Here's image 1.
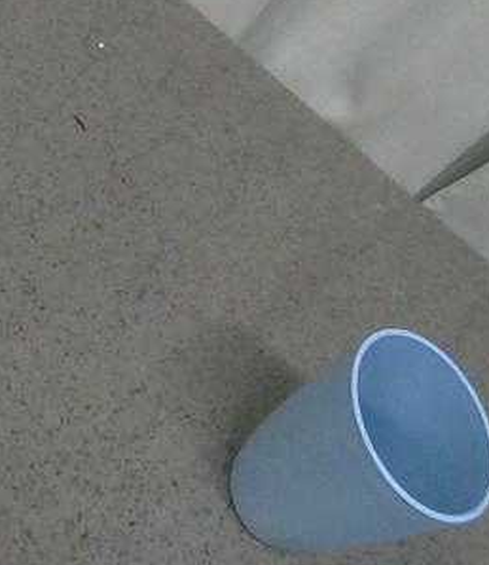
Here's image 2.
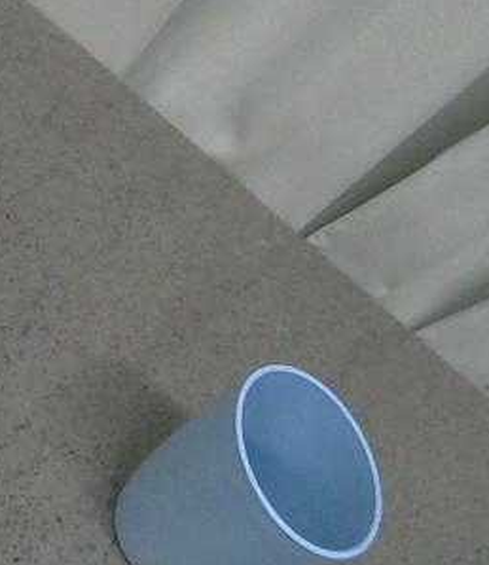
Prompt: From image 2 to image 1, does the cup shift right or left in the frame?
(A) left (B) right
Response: B

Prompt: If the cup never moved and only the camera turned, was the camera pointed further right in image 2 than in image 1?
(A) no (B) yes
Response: B

